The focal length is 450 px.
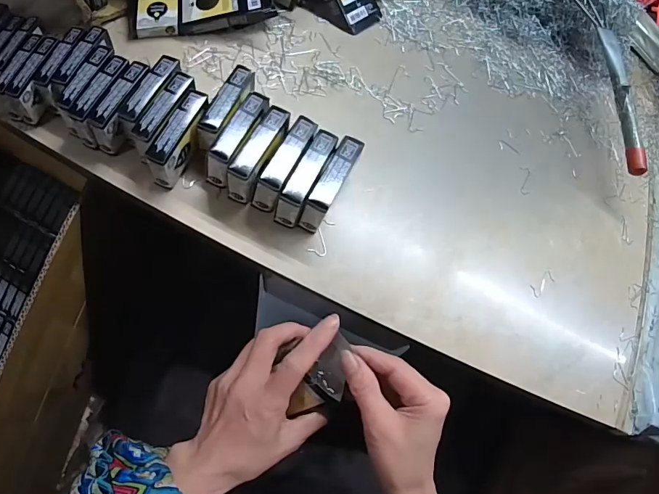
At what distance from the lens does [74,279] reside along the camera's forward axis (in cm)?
45.0

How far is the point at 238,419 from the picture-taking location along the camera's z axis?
0.299 meters

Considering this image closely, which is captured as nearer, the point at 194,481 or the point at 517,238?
the point at 194,481

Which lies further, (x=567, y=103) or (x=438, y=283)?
(x=567, y=103)

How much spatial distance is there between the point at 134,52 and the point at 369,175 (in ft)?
0.925

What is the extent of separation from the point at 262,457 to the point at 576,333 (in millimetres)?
347

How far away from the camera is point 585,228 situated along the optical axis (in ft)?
1.547

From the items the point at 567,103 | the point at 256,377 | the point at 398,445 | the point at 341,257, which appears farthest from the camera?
the point at 567,103

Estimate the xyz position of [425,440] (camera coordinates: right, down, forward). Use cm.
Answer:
(6.7, 13.6, 28.8)

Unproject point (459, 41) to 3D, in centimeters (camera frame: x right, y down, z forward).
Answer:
(16.5, -26.0, 50.8)

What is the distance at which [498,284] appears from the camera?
42.3 centimetres

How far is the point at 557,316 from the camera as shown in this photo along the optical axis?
42.8 cm

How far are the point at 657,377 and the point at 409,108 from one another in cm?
46.0

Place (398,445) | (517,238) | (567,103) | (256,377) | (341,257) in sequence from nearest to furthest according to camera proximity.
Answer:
1. (398,445)
2. (256,377)
3. (341,257)
4. (517,238)
5. (567,103)

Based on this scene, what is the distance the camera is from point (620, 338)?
0.441 meters

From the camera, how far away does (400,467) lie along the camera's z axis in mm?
283

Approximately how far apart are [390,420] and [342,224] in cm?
18.5

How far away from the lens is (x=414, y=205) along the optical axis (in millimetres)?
429

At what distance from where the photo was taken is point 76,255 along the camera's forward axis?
0.434 meters

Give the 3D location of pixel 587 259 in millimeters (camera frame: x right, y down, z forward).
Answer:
(302, 16, 460)

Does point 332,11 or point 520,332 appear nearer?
point 520,332

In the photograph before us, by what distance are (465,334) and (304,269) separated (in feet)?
0.533

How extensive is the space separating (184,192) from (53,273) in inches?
6.61
